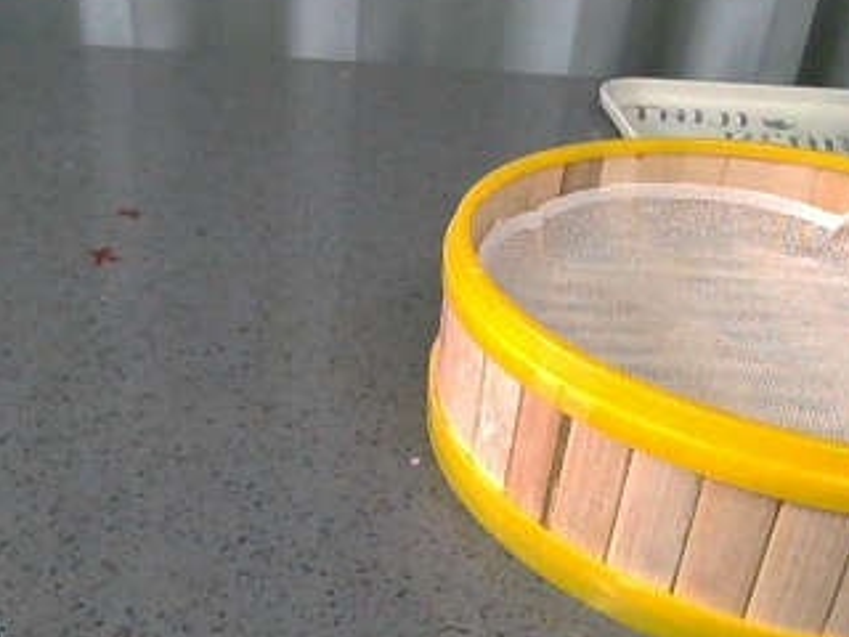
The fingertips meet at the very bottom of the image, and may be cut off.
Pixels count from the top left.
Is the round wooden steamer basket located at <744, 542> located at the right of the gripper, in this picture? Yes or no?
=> yes
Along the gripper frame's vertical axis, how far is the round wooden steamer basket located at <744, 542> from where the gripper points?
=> Go 8.3 centimeters down.
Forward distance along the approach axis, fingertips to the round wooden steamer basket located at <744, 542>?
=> Around 12.1 centimeters to go.
